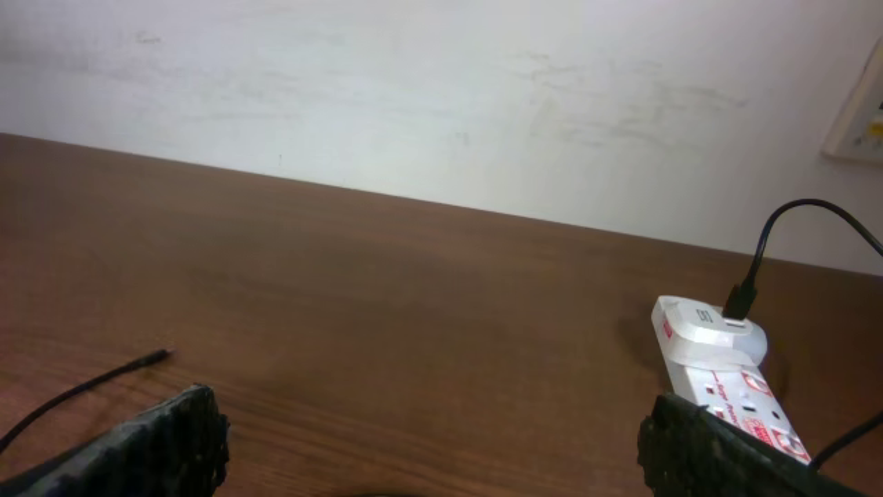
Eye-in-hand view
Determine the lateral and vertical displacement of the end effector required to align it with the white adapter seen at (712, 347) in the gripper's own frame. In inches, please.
Right: 7.9 inches; down: 5.2 inches.
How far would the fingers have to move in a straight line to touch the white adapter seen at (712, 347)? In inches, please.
About 12.2 inches.
